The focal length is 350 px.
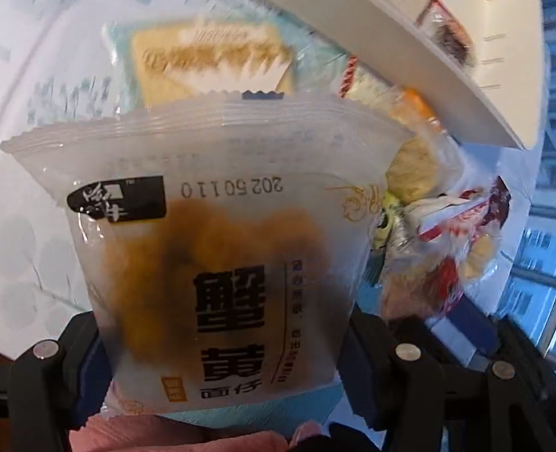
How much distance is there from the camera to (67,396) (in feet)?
0.205

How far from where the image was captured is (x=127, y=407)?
0.097 meters

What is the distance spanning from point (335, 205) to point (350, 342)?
41mm

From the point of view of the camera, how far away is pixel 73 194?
0.227 ft

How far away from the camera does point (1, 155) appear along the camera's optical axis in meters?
0.186

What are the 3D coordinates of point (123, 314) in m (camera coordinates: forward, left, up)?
(0.082, 0.038, -0.023)

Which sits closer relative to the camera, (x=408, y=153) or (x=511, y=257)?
(x=408, y=153)

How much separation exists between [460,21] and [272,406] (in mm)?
460

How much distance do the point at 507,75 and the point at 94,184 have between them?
1.420 feet

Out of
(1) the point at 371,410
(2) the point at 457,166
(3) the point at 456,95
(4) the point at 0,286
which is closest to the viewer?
(1) the point at 371,410

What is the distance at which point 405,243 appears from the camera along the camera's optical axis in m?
0.248

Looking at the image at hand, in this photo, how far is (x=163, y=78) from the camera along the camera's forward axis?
0.222 metres

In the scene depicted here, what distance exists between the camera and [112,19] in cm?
20.0

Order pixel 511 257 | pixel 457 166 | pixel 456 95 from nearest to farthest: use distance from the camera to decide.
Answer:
pixel 456 95 → pixel 457 166 → pixel 511 257

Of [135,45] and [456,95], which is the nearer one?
[135,45]

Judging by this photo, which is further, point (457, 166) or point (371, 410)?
point (457, 166)

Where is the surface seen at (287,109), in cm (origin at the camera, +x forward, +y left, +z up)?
(8.1, -0.3, 2.8)

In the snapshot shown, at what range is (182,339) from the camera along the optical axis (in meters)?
0.087

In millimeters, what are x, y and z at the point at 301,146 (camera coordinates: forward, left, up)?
(80, -6, 18)

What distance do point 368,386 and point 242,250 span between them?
4.6 centimetres

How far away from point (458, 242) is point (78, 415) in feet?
0.902

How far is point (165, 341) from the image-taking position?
8.7 cm
